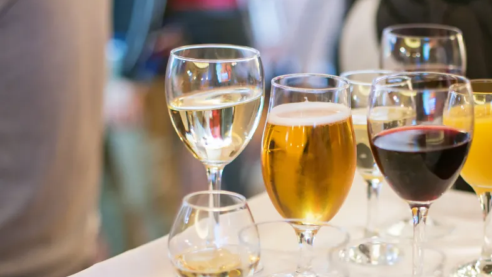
The photo places the clear drinking glass at (422, 153) at a depth of 87 cm.
The white wine glass at (422, 58) is at a depth of 112 cm.
The scene depth at the beer glass at (308, 153) is 89 cm.
The clear drinking glass at (422, 153) and the white wine glass at (422, 58) sit about 27 cm from each other.
Looking at the spot at (461, 91) and the spot at (420, 50), the one further back is the spot at (420, 50).
From where the picture was taken, the spot at (417, 0) is about 136 cm away.
The photo places the spot at (395, 222) at a depth of 107 cm.
